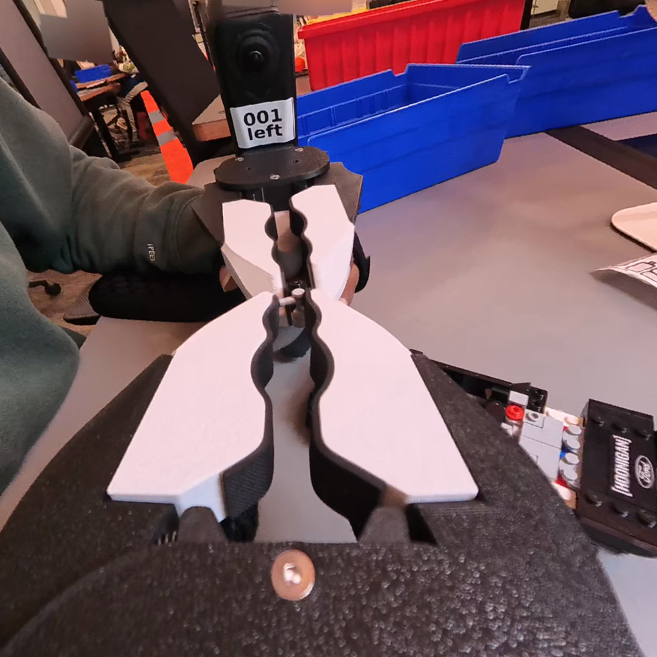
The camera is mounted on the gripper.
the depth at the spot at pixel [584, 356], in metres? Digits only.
0.25
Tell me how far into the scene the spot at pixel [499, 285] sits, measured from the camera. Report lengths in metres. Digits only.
0.31
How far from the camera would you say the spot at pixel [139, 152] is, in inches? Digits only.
153
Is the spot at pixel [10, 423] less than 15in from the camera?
yes
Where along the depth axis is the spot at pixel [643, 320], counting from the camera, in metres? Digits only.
0.27
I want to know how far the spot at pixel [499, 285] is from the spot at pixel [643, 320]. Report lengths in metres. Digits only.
0.09
